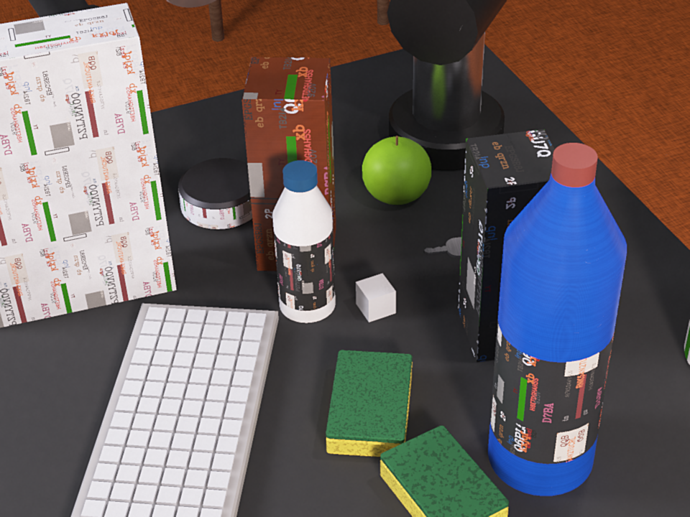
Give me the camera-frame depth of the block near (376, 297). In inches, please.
46.9
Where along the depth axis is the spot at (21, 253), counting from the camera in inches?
45.9
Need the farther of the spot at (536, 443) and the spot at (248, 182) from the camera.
spot at (248, 182)
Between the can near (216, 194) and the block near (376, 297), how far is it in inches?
8.7
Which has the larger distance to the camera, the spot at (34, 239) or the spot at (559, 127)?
spot at (559, 127)
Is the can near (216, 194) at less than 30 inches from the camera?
No.
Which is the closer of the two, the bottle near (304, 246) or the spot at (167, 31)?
bottle near (304, 246)
